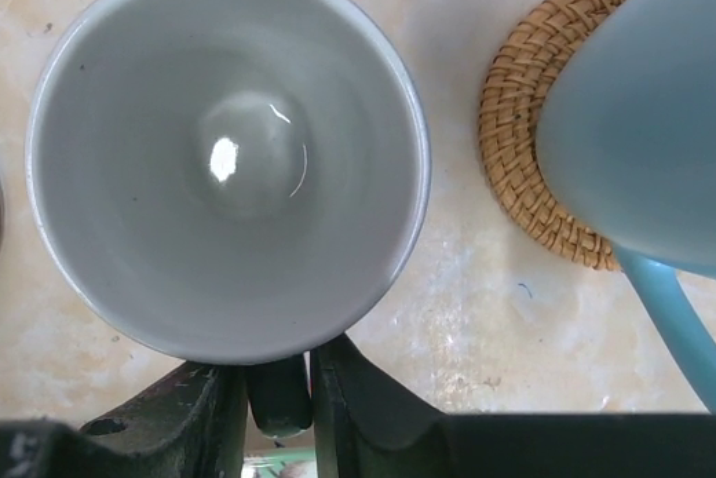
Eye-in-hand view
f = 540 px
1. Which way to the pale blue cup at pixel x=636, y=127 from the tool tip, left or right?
right
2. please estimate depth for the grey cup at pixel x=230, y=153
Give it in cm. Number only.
13.2
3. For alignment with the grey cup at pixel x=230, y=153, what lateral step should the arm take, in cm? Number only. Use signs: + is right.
-1.2
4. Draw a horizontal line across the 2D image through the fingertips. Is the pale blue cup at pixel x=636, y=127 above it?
yes
